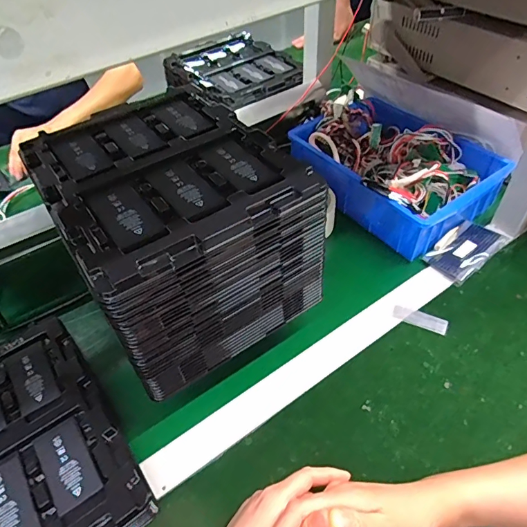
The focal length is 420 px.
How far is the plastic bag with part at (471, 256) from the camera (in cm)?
60.1
